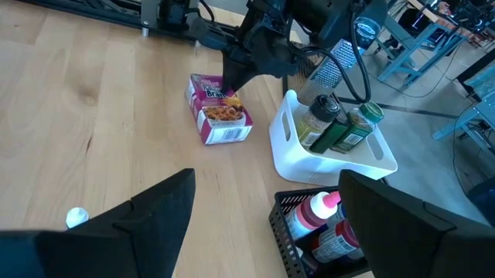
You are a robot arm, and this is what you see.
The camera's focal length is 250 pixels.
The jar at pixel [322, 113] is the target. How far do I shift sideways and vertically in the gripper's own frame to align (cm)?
Go 10.5 cm right and 4.5 cm down.

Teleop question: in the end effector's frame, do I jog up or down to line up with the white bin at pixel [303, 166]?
Move down.

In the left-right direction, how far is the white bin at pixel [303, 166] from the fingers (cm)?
My estimate is 7.4 cm right.

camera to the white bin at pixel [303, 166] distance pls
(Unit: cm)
37.4 cm.

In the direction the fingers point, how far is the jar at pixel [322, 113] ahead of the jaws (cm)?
About 28.0 cm along the axis.

